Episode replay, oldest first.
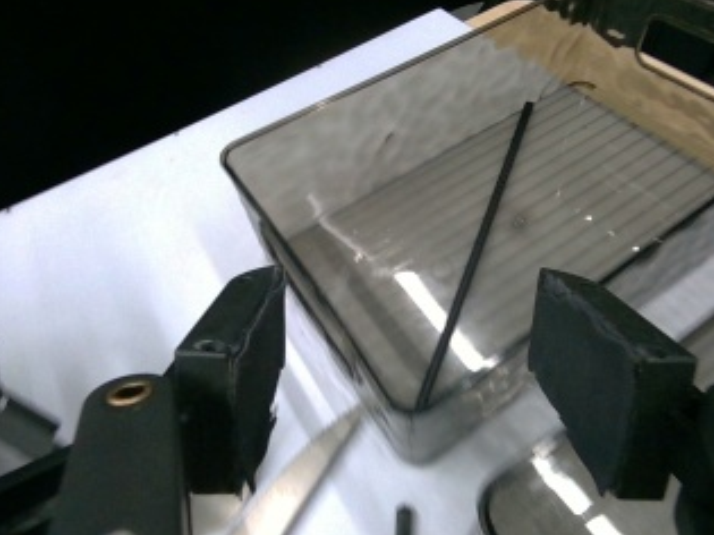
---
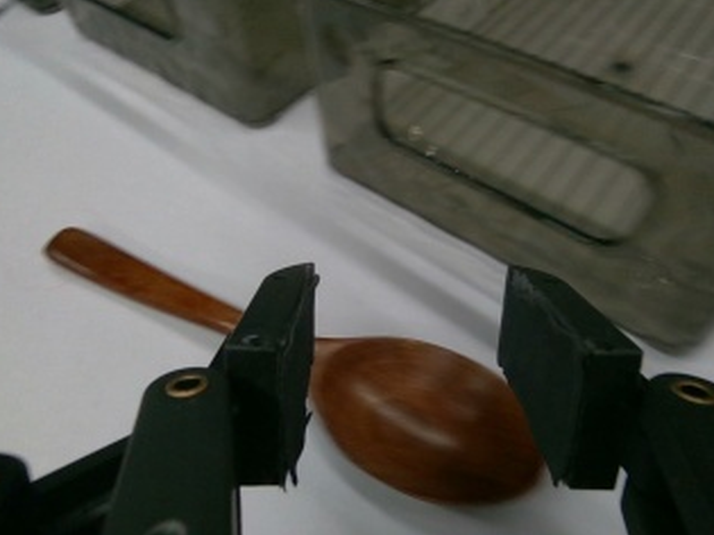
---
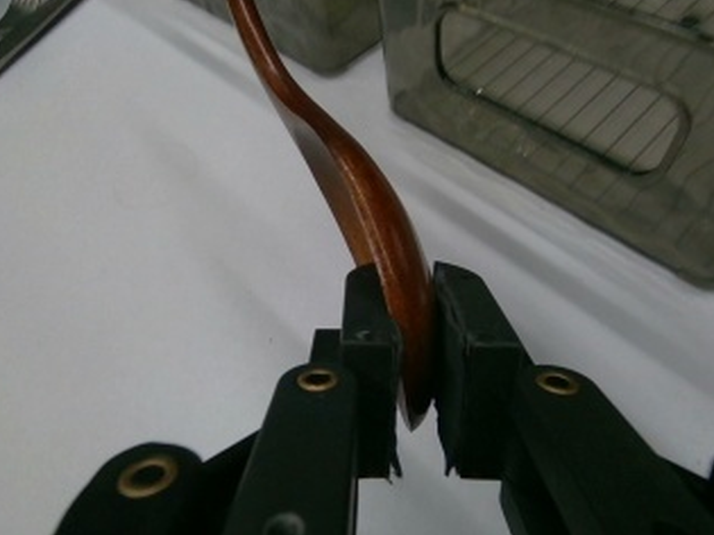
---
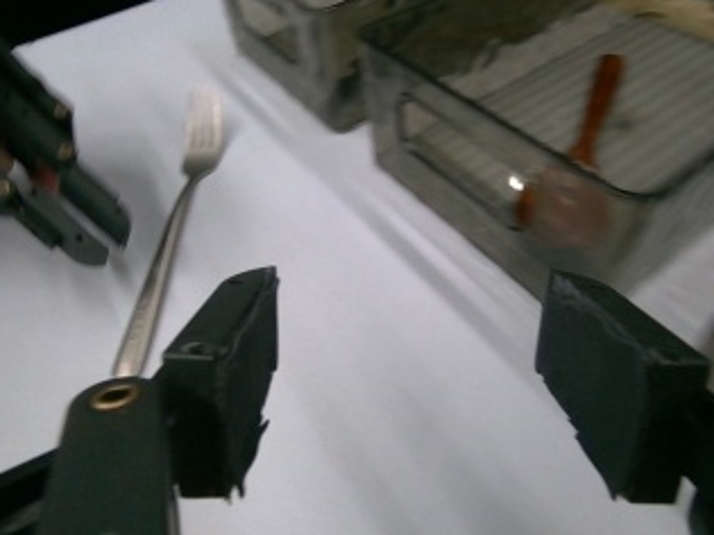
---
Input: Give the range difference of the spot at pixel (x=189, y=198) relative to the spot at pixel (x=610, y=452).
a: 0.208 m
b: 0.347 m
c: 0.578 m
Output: a
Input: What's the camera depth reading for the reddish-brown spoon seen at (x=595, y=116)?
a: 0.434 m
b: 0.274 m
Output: b
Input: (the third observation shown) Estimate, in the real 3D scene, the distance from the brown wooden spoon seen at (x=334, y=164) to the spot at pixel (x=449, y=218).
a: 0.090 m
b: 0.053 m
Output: a
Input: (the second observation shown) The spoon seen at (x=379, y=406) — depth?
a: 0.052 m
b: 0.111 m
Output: b
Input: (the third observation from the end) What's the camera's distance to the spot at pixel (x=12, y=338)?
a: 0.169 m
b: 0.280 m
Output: a
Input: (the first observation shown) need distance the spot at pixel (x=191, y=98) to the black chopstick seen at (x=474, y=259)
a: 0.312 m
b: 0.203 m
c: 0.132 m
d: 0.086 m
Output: a
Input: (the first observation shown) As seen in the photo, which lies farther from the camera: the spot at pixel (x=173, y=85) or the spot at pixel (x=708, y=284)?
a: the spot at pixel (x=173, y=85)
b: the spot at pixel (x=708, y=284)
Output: a
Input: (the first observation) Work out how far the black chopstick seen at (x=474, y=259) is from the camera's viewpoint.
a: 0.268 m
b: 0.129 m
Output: a
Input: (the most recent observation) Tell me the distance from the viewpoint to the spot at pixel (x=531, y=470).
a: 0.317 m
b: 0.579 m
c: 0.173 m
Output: c
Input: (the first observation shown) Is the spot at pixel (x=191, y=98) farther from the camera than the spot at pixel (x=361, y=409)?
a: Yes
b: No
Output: a
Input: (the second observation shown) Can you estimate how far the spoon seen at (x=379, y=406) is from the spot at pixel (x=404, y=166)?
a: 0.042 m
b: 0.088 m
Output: b
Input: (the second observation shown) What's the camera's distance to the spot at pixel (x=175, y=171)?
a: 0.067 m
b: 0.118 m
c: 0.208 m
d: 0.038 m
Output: c
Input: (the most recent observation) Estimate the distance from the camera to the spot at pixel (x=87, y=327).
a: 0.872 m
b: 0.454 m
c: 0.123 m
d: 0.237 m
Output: d
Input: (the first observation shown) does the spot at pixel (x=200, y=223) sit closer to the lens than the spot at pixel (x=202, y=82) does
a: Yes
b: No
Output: a
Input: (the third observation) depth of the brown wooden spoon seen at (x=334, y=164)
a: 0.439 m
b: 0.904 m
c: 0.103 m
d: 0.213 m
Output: c
